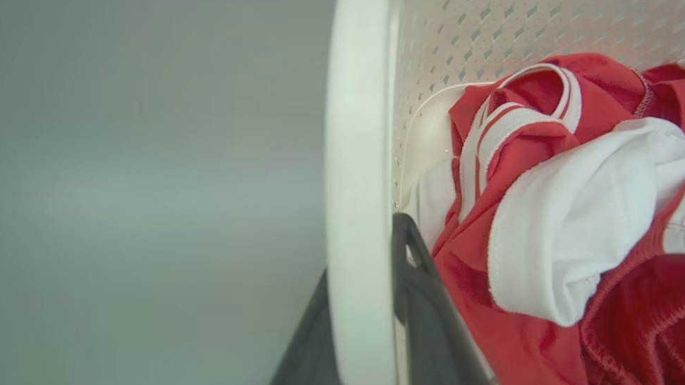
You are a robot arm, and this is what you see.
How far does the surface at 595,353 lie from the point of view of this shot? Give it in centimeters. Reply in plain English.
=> That's 13.7 cm.
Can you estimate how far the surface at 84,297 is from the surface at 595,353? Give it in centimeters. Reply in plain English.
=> ~37.0 cm
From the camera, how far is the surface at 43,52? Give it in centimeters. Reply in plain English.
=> Its depth is about 37.2 cm.
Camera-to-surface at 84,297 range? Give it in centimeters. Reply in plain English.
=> 29.9 cm.
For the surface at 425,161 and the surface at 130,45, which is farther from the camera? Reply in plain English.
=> The surface at 130,45, I'd say.
